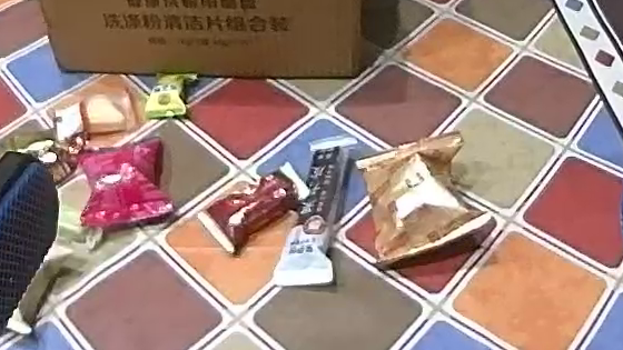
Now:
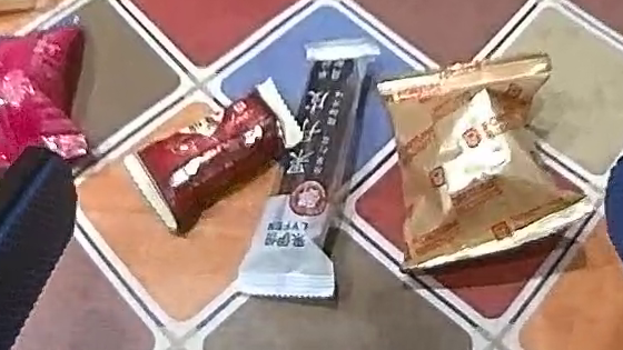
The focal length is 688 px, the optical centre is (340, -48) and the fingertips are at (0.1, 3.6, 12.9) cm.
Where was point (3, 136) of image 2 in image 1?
[118, 202]
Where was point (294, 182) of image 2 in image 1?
[305, 218]
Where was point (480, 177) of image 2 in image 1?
[418, 205]
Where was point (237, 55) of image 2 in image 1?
[265, 151]
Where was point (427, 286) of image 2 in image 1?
[391, 276]
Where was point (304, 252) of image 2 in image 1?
[313, 255]
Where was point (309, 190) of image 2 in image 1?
[315, 220]
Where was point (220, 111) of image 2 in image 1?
[257, 182]
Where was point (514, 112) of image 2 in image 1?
[441, 169]
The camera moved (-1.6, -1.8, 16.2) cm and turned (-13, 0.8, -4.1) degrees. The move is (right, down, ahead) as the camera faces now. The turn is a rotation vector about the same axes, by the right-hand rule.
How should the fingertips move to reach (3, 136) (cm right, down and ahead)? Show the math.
Match in image 1: (118, 202)
Lens distortion: too large to triangulate
Estimated depth: about 22.9 cm
Right of the camera: about -12.6 cm
Down from the camera: about 6.9 cm
Offset = (right, down, depth) - fingertips = (-12.6, 6.9, 22.9) - (0.1, 3.6, 12.9) = (-12.7, 3.3, 10.0) cm
Would closing now pinch that exact spot? no
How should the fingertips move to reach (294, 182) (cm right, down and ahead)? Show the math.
Match in image 1: (305, 218)
Lens distortion: too large to triangulate
Estimated depth: about 22.9 cm
Right of the camera: about -1.6 cm
Down from the camera: about 8.0 cm
Offset = (right, down, depth) - fingertips = (-1.6, 8.0, 22.9) - (0.1, 3.6, 12.9) = (-1.7, 4.4, 10.0) cm
Would closing now pinch that exact spot? no
